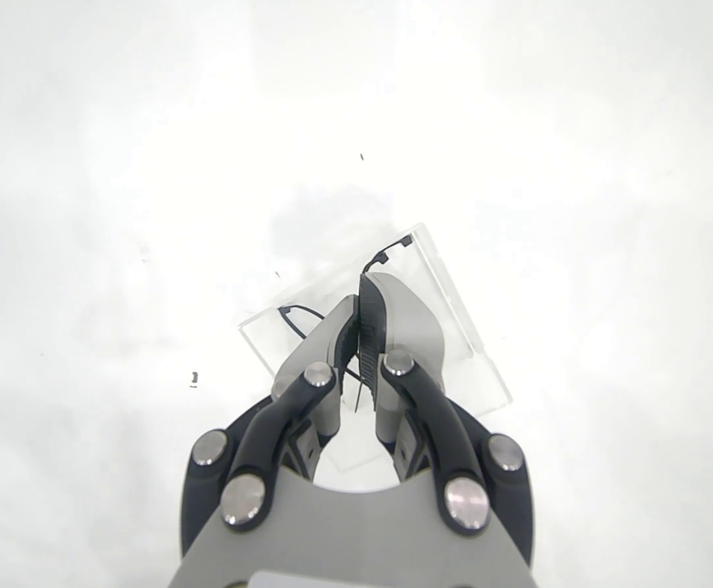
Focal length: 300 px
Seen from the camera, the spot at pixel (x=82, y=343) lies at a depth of 7.5 inches.
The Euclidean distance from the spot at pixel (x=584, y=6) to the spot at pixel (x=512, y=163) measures 2.6 inches.
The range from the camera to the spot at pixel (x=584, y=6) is 4.9 inches.
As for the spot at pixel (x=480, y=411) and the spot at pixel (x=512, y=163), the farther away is the spot at pixel (x=480, y=411).
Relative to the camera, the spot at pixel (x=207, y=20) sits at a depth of 5.3 inches.
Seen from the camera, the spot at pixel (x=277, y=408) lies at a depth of 3.0 inches.
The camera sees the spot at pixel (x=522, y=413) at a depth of 7.4 inches.
